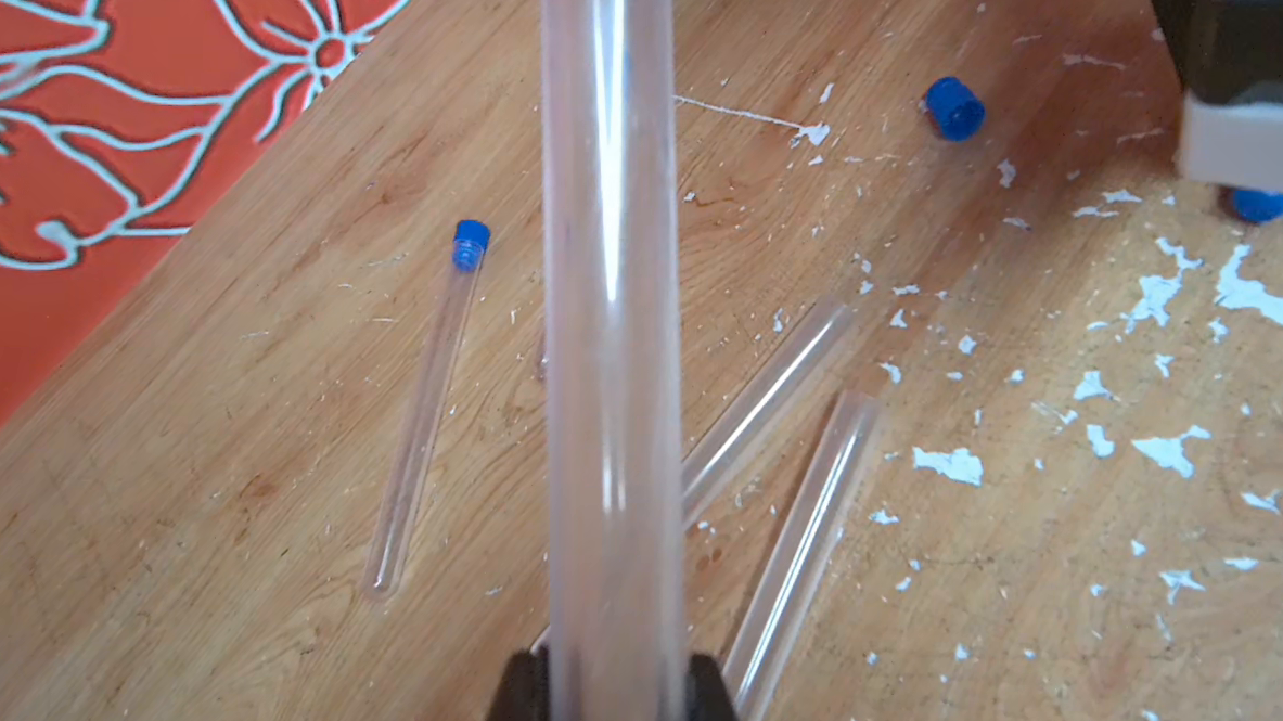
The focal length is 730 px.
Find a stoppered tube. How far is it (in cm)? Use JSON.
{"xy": [435, 384], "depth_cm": 32.7}
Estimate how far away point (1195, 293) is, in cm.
21.0
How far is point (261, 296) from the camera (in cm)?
42.5
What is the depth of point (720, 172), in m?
0.315
